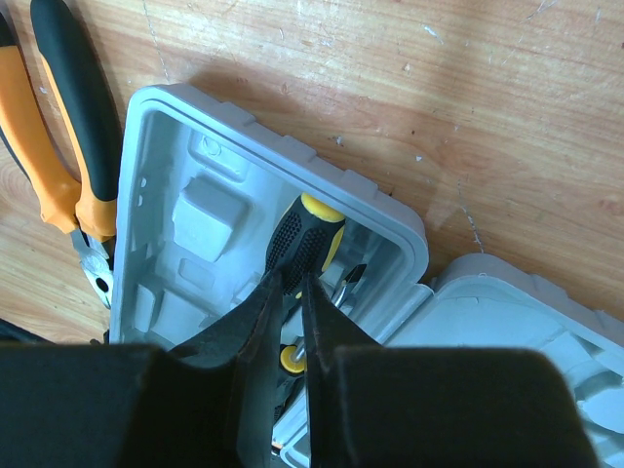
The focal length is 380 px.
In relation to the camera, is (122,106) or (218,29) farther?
(122,106)

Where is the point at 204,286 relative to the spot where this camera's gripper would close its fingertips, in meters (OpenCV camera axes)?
(-0.050, 0.010, 0.055)

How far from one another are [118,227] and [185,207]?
0.125ft

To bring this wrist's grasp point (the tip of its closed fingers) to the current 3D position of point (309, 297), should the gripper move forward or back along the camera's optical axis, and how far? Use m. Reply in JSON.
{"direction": "back", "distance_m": 0.036}

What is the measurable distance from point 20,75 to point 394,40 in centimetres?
16.5

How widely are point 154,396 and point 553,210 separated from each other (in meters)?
0.137

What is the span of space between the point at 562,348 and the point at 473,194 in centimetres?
7.5

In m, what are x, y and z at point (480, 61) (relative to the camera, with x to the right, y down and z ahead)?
(0.051, -0.051, 0.112)

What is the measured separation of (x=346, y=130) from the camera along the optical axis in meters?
0.137

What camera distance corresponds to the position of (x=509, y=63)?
0.110m

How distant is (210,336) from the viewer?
0.083m

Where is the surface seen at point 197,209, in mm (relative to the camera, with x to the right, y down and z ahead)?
(-46, -9, 156)

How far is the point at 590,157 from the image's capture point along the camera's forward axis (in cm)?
11.6

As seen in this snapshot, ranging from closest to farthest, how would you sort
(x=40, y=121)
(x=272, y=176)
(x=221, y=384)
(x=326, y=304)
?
(x=221, y=384) < (x=326, y=304) < (x=272, y=176) < (x=40, y=121)

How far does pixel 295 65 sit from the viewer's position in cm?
13.1

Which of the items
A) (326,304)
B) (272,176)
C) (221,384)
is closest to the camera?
(221,384)

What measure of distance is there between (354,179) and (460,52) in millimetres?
51

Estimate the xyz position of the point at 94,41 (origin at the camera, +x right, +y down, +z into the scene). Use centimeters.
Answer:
(-8.7, -7.7, 15.2)

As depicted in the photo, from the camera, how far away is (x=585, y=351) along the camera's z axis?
5.75 inches

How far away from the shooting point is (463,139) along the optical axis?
0.412 feet

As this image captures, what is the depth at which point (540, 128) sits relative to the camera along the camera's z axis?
0.116m

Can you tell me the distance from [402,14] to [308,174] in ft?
0.182

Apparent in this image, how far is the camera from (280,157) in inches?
4.96

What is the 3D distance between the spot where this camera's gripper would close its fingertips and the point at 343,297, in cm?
2.8

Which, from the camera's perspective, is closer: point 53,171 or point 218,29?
point 218,29

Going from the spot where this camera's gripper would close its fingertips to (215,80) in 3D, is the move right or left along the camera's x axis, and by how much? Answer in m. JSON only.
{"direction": "left", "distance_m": 0.029}
